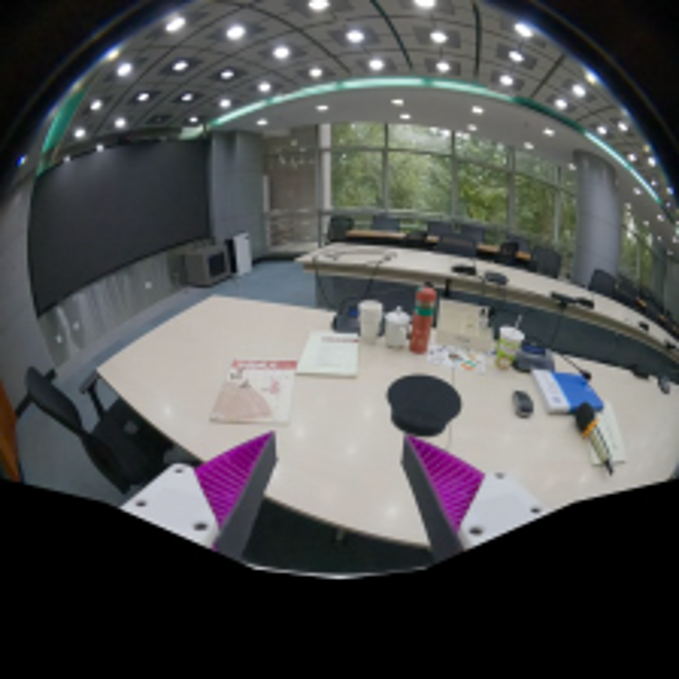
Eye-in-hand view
**Question:** Can you estimate how far the large pale oval table located at (183, 359) is from the white cup located at (507, 350)?
1: 1.13 m
2: 0.32 m
3: 0.61 m
**Answer:** 1: 1.13 m

**Question:** What is the depth value of the point at (462, 204)?
1: 6.56 m
2: 4.31 m
**Answer:** 2: 4.31 m

**Question:** Which one is less deep in the scene, the white cup located at (507, 350) or the large pale oval table located at (183, 359)?
1: the large pale oval table
2: the white cup
**Answer:** 2: the white cup

**Question:** dist the point at (322, 140) to the point at (186, 344)?
1: 5.31 m
2: 0.77 m
3: 2.80 m
4: 1.47 m
**Answer:** 1: 5.31 m

**Question:** Estimate the camera's range to the point at (528, 259).
1: 2.91 m
2: 4.31 m
**Answer:** 1: 2.91 m

**Question:** Estimate how far from the lens the point at (383, 225) is.
1: 2.31 m
2: 7.77 m
3: 4.24 m
4: 1.26 m
**Answer:** 3: 4.24 m

**Question:** the point at (259, 334) vs the point at (225, 531), which is further away
1: the point at (259, 334)
2: the point at (225, 531)
**Answer:** 1: the point at (259, 334)

**Question:** How far is the point at (322, 140) from me, looking through this camera?
1: 4.33 m
2: 7.48 m
**Answer:** 1: 4.33 m

